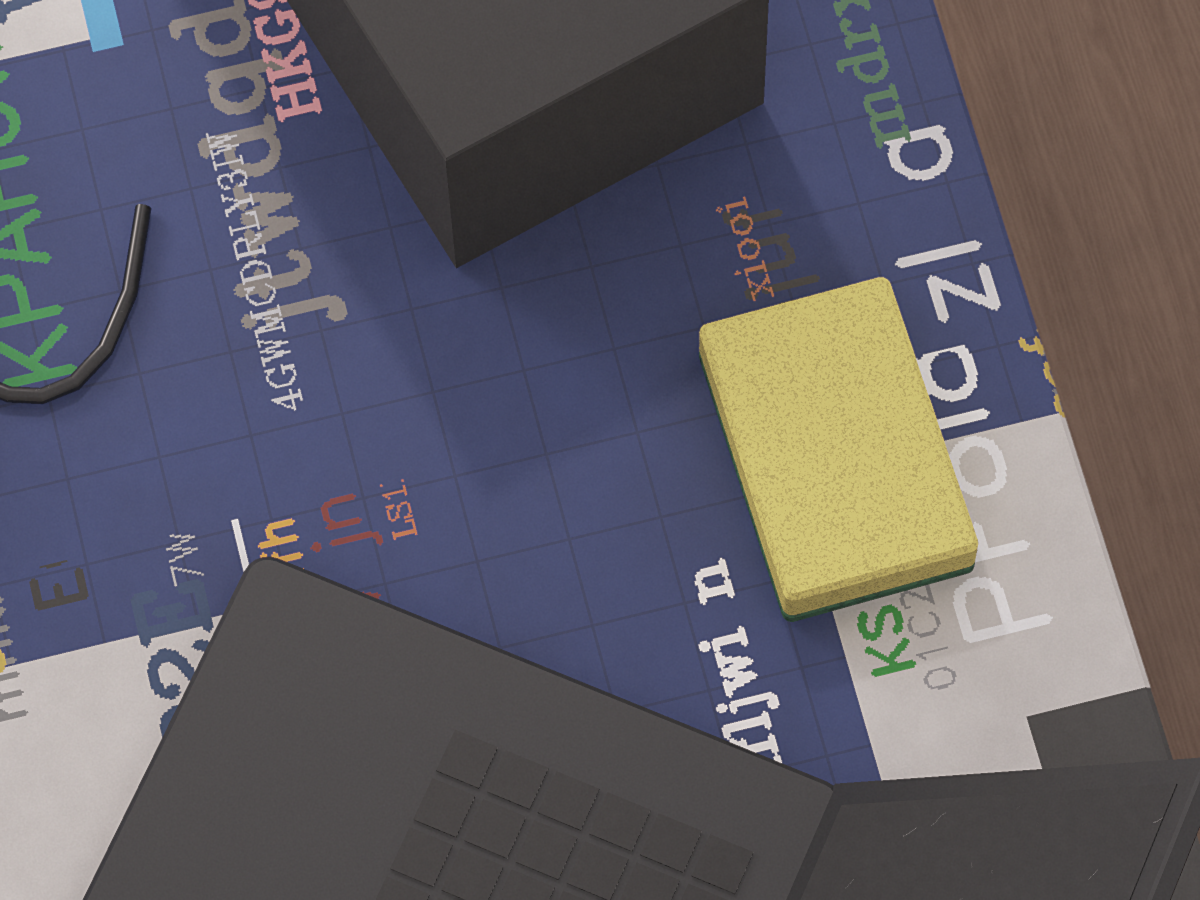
1. Checking: how far is the sponge located at (837, 449) from the point at (547, 476)?
a: 0.5 ft b: 0.3 ft
b: 0.3 ft
2. the depth at the sponge located at (837, 449)?
a: 55.6 ft b: 25.4 ft c: 11.6 ft d: 5.3 ft
d: 5.3 ft
3. Estimate the camera's range to the point at (611, 204).
a: 3.8 ft b: 5.5 ft
b: 5.5 ft
4. I want to know how far the point at (318, 194) is from the camera.
a: 3.4 ft b: 1.2 ft c: 2.0 ft d: 5.5 ft
d: 5.5 ft
5. What's nearer the camera in this picture, the point at (1176, 737) or the point at (458, 252)?
a: the point at (458, 252) b: the point at (1176, 737)
a: the point at (458, 252)
6. Measure how far the point at (611, 204) and the point at (1176, 737) are from each other.
a: 4.7 ft b: 2.6 ft c: 8.2 ft d: 14.5 ft
b: 2.6 ft
7. The point at (547, 476) — depth?
a: 2.9 ft b: 5.4 ft
b: 5.4 ft
